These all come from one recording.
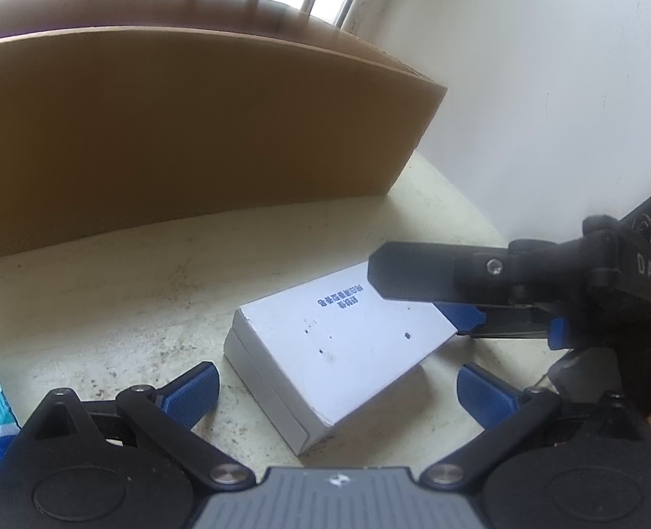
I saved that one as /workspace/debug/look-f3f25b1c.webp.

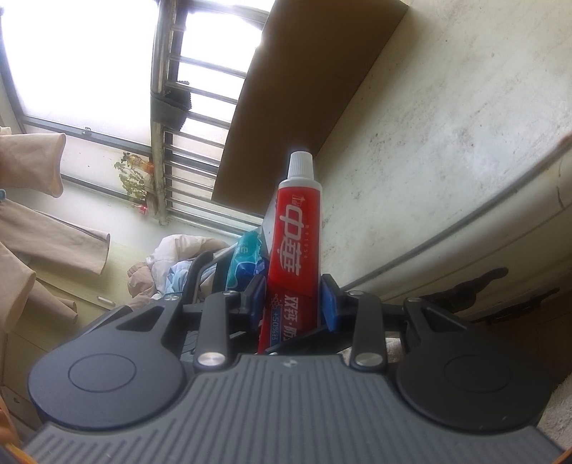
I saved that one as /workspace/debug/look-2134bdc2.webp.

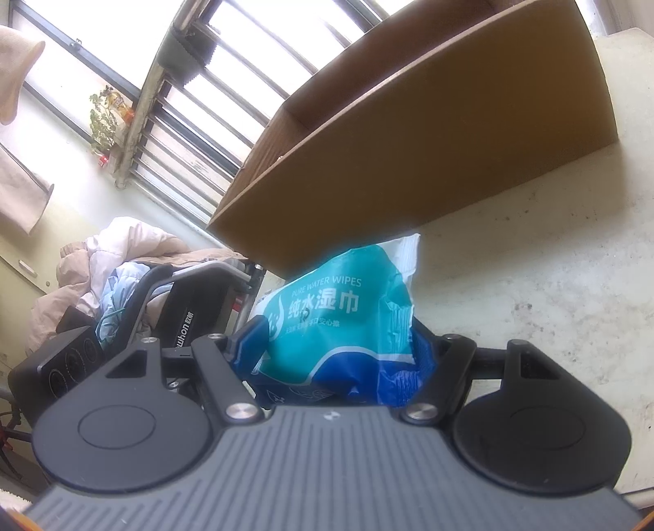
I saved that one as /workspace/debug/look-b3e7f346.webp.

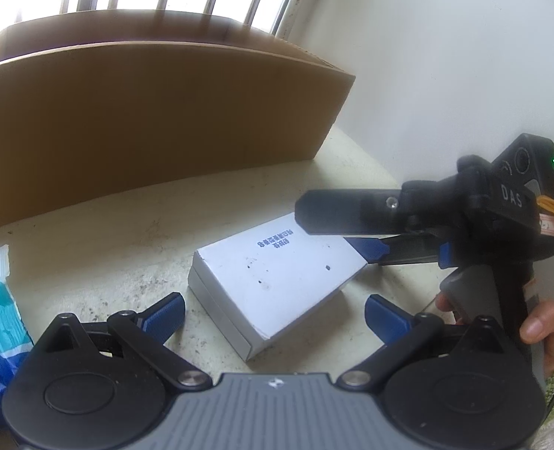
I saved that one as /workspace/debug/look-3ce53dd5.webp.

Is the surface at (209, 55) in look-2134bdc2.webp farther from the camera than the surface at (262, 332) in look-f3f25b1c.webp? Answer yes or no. yes
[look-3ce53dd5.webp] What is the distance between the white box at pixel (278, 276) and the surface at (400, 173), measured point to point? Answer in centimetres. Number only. 55.6
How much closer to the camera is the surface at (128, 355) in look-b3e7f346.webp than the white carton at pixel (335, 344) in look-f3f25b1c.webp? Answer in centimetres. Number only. 7.2
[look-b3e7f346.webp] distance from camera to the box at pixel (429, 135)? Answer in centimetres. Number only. 19.6
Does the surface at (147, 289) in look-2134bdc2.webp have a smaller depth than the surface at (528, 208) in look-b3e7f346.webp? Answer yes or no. no
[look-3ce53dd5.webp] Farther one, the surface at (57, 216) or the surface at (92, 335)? surface at (57, 216)
